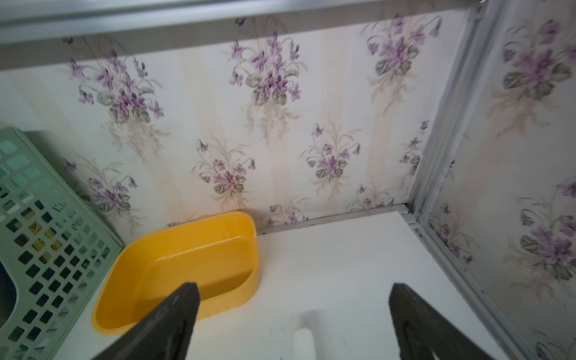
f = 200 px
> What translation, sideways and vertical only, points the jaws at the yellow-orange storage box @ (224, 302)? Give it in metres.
Left by 0.101 metres / down by 0.216 metres
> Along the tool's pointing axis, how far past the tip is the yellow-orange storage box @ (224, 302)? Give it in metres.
0.141 metres
